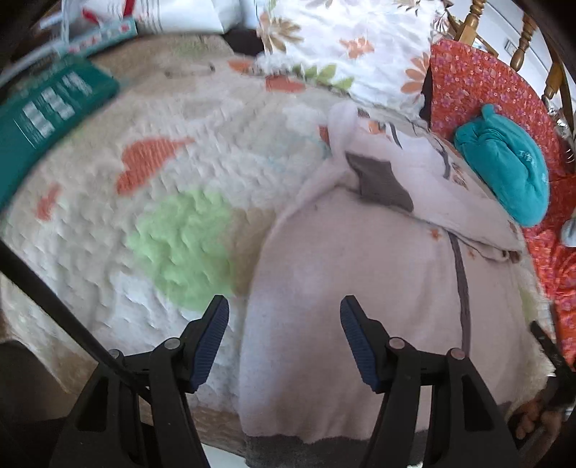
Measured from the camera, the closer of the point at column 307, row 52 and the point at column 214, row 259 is the point at column 214, row 259.
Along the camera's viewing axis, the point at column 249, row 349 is 4.8 inches out.
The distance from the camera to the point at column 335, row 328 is 5.5 inches.
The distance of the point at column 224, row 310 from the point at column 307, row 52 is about 19.6 inches.
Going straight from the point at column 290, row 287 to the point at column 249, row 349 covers 2.0 inches.
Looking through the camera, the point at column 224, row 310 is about 4.0 inches away.
